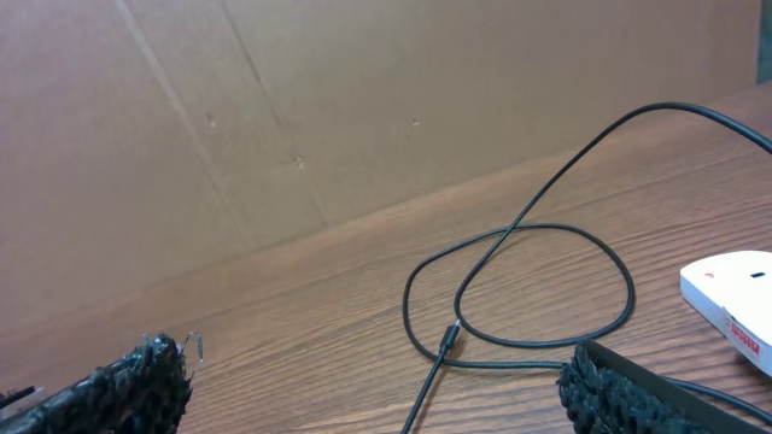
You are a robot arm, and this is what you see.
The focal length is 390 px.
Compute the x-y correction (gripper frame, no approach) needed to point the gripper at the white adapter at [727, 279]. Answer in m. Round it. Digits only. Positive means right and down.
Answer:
0.24, 0.08
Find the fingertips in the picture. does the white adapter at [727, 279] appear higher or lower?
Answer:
higher
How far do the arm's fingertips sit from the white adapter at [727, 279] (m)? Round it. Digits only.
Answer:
0.29
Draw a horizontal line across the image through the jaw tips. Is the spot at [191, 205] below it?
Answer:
no
